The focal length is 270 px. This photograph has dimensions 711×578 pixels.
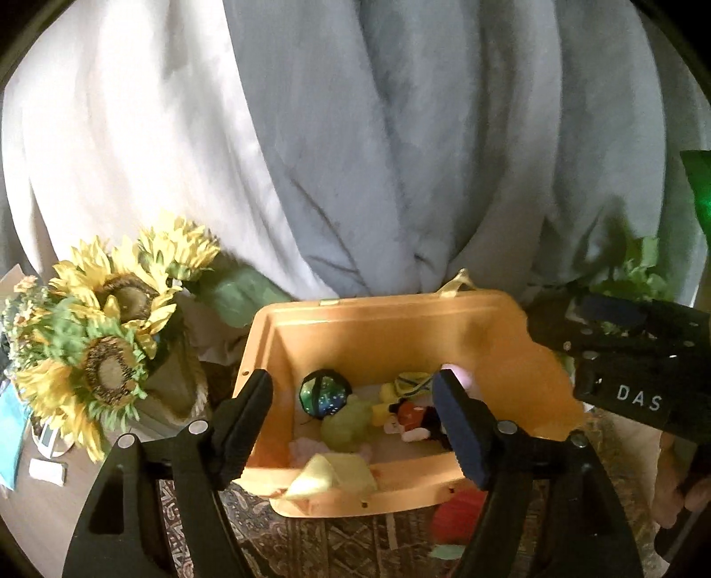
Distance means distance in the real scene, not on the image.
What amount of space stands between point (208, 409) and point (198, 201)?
0.827 ft

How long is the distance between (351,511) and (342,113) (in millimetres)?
373

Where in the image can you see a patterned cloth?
(311, 543)

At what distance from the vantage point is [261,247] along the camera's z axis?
0.299 m

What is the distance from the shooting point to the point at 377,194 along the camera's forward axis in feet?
0.795

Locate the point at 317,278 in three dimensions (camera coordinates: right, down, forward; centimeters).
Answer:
(-5.2, -3.5, 39.9)

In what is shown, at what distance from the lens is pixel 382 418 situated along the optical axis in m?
0.287

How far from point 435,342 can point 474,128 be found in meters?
0.251

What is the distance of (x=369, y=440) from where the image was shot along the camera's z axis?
0.886ft

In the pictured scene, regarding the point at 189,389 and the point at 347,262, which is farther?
the point at 347,262

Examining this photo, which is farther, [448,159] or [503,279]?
[503,279]

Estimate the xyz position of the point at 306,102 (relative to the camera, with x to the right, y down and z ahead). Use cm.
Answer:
(-4.0, -17.4, 19.0)

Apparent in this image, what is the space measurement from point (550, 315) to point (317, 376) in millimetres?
244

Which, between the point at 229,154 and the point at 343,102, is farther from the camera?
the point at 229,154

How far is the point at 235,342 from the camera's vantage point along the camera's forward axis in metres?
0.395

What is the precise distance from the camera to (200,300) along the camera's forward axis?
0.834 feet

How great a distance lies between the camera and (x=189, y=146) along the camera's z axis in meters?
0.199

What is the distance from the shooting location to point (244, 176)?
27.8cm
